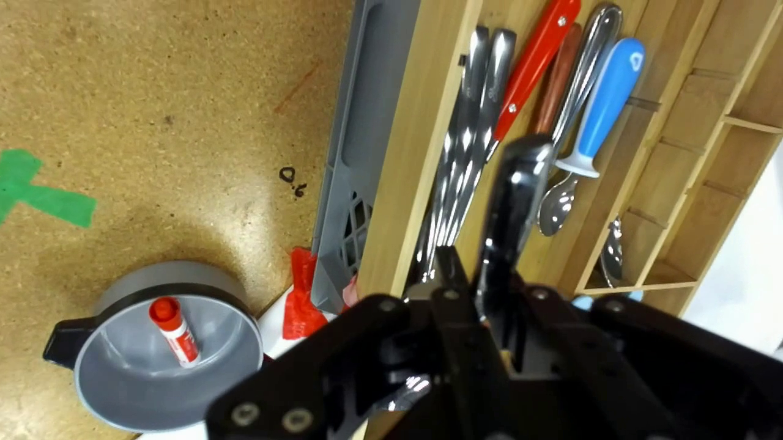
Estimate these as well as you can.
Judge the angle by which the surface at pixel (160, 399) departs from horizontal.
80°
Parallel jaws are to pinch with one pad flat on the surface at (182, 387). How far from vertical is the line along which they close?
72°
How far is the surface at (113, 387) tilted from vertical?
8°
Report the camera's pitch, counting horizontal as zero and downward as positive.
54°
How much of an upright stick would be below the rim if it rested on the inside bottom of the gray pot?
2 inches
